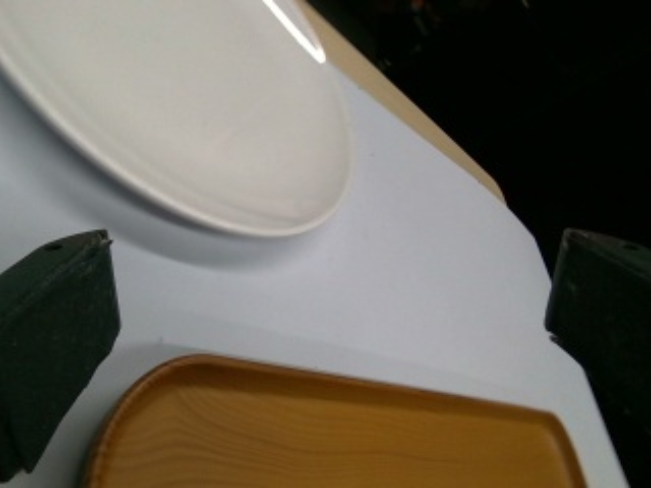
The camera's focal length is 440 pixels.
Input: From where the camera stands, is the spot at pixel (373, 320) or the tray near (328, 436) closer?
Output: tray near (328, 436)
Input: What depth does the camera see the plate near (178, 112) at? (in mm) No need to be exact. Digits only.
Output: 176
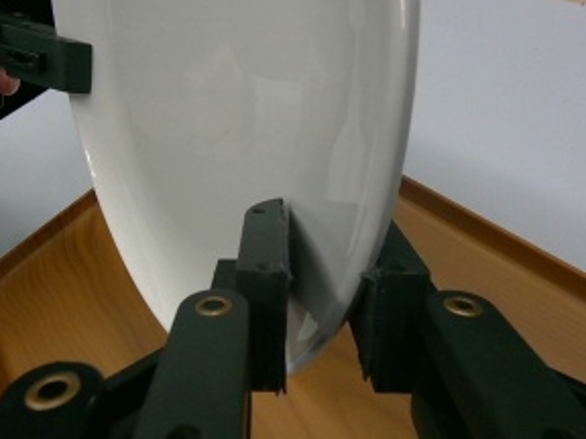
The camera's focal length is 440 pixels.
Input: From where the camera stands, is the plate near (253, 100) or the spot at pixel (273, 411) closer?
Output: plate near (253, 100)
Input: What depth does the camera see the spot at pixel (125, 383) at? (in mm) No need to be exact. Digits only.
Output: 63
